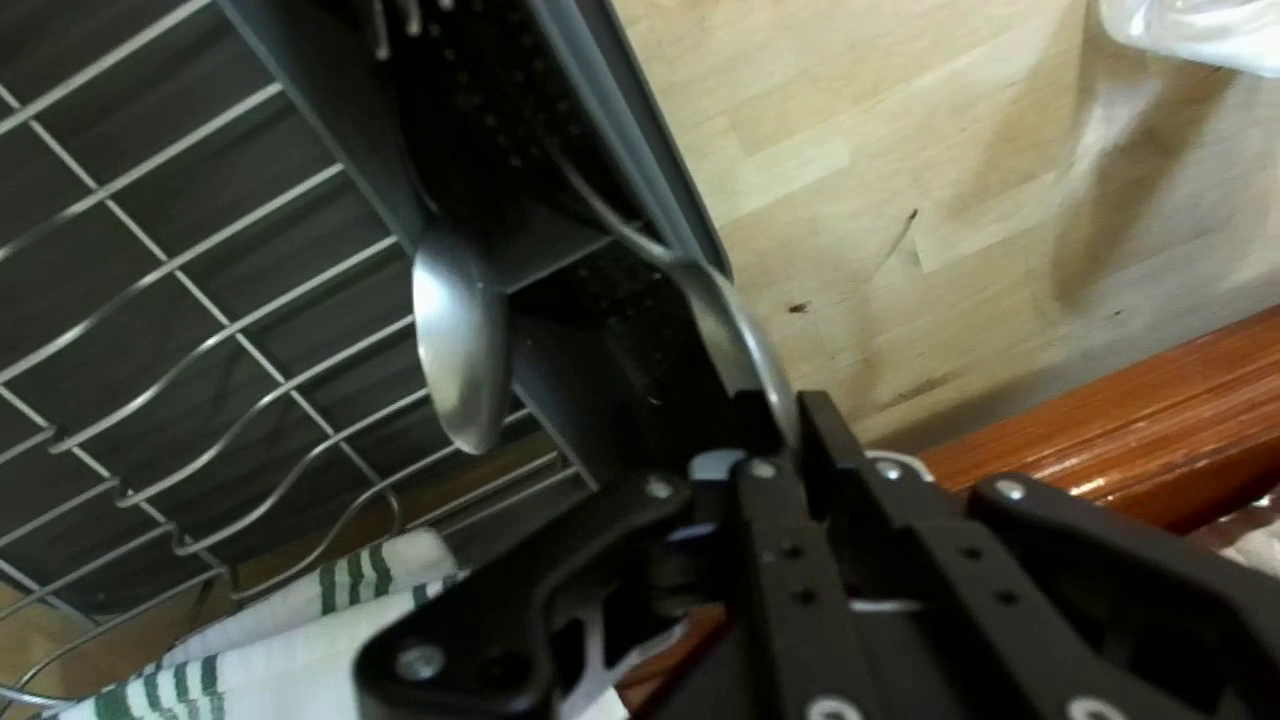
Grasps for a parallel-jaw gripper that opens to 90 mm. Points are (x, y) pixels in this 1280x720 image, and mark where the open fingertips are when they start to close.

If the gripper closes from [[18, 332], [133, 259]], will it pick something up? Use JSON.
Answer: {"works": false, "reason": "slips"}

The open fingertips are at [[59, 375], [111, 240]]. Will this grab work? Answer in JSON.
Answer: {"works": true}

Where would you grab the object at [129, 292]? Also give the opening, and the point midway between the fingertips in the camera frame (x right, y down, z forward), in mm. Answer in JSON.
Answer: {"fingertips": [[69, 284], [129, 339]], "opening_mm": 26, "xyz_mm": [-200, -18, 269]}

